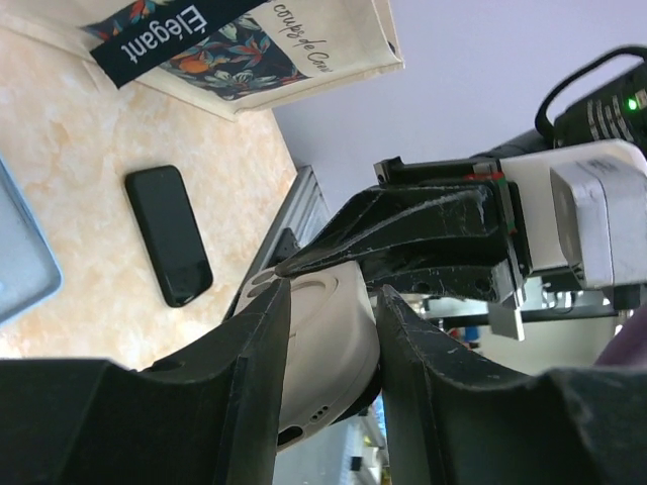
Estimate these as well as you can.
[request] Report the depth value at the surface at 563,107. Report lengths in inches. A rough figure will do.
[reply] Its depth is about 25in.
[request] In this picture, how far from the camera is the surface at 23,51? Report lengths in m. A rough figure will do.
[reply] Its depth is about 0.31m.
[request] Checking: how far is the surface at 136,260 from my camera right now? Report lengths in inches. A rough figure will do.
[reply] Maybe 15in.
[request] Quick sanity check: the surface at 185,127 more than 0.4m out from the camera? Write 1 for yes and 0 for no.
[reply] 1
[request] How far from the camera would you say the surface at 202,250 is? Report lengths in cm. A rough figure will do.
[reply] Maybe 47cm.
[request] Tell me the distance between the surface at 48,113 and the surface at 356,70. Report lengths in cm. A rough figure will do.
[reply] 33cm or so.
